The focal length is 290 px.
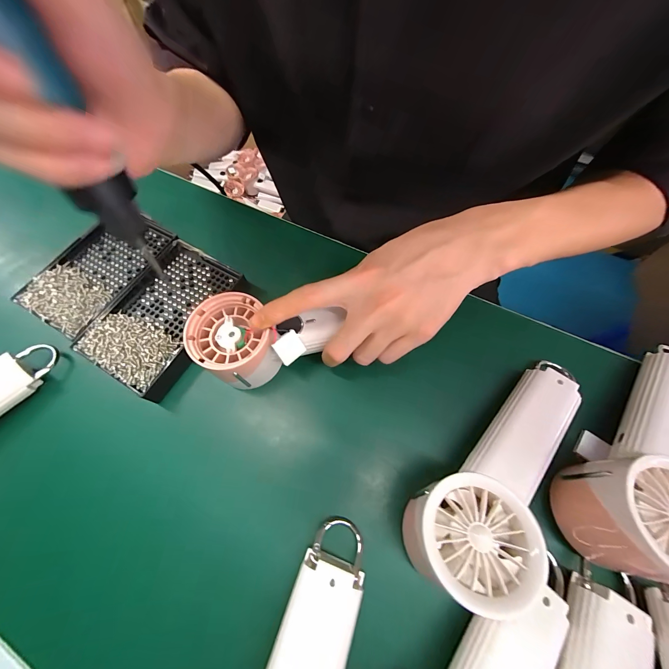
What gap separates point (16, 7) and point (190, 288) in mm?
195

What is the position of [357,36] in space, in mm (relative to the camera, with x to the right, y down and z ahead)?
(14, -179, 172)

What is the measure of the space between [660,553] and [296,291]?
0.802 feet

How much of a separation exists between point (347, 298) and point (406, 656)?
0.767ft

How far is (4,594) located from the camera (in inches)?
7.92

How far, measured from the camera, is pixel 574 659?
16.4 centimetres

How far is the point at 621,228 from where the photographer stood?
229 mm

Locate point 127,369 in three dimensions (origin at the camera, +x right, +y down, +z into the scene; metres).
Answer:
(-0.170, 0.029, 0.236)

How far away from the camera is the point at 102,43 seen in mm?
115

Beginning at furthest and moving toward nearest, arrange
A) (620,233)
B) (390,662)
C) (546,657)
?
(620,233) > (390,662) > (546,657)

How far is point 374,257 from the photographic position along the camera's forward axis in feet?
0.676

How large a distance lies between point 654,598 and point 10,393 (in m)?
0.478

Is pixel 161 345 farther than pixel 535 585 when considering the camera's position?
Yes

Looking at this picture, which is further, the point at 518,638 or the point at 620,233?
the point at 620,233

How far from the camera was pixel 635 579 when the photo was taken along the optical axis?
0.187m

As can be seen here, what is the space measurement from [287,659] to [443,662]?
0.299 feet

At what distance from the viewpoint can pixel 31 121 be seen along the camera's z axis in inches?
4.00

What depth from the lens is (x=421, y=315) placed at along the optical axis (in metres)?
0.202

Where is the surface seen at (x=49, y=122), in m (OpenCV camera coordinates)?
(-0.104, -0.077, 0.104)

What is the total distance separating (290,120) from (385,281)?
205 mm

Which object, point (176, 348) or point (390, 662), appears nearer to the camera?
point (390, 662)

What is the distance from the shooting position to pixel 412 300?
199 millimetres

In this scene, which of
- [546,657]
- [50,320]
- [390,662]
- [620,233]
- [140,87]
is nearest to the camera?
[140,87]
